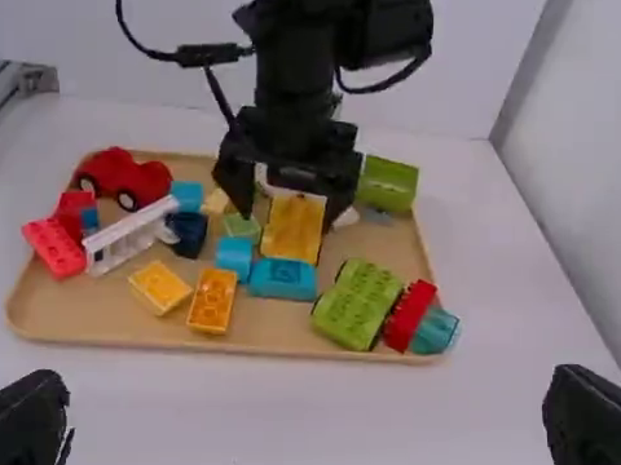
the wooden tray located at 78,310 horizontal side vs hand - Left
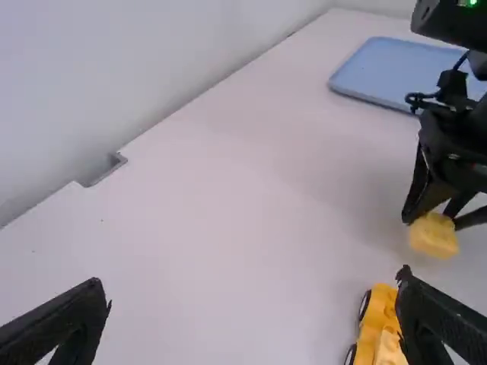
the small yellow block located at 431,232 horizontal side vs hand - Right
